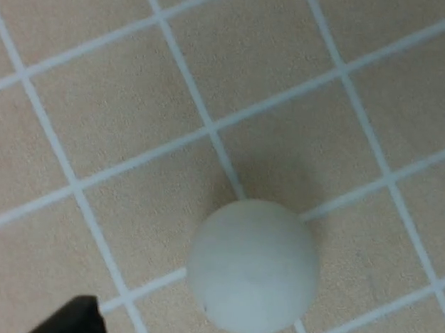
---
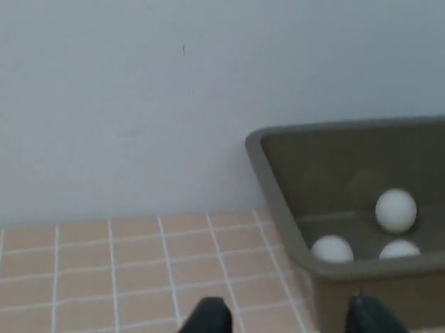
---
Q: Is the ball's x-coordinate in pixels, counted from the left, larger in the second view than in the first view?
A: yes
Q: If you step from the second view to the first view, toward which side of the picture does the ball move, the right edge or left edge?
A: left edge
